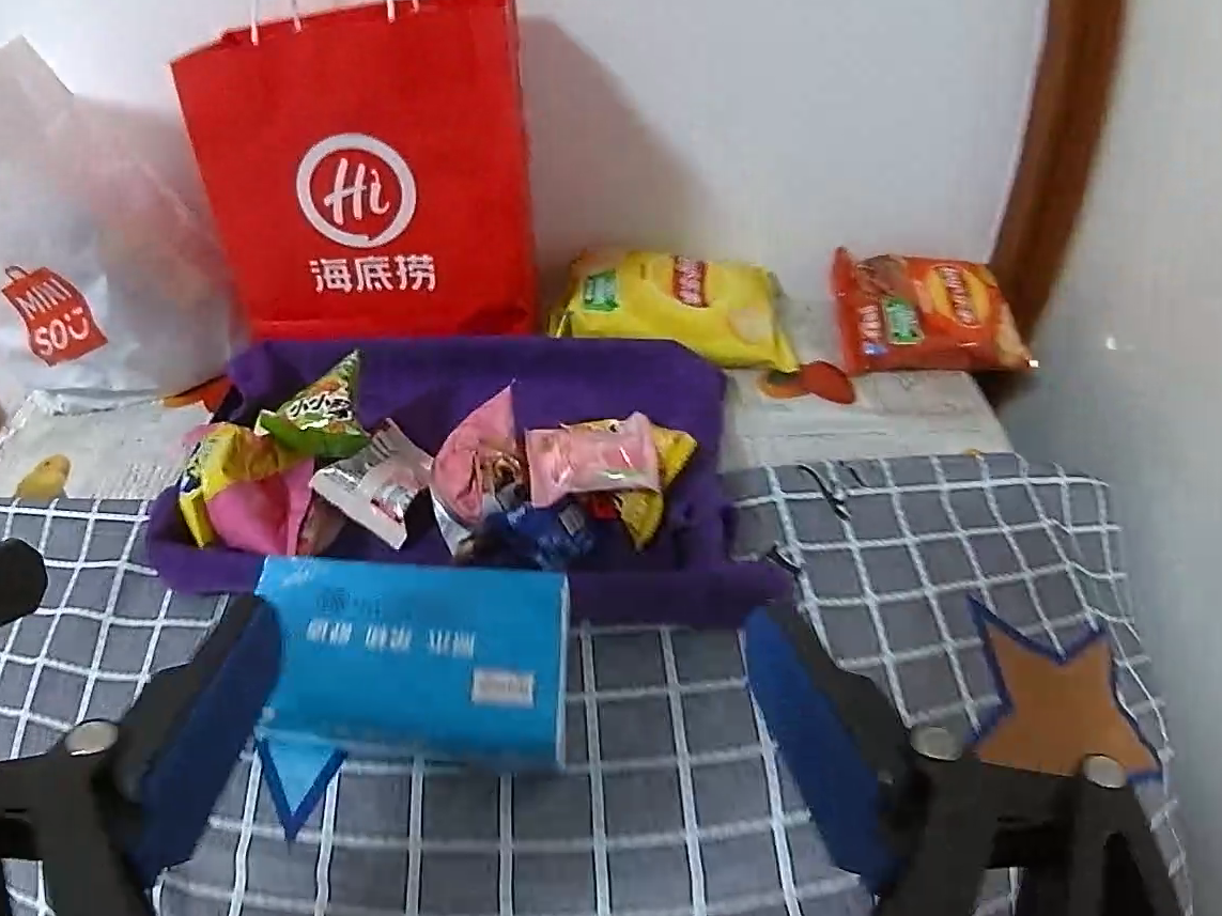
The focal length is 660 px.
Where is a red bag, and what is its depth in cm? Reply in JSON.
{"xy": [355, 141], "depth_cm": 38.7}
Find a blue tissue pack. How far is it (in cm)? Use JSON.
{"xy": [397, 657], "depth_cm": 27.1}
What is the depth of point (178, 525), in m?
0.364
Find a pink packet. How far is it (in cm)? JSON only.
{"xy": [611, 454], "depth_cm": 34.9}
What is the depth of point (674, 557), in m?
0.358
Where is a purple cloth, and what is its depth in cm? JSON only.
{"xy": [427, 382], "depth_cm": 48.9}
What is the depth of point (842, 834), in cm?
6.8
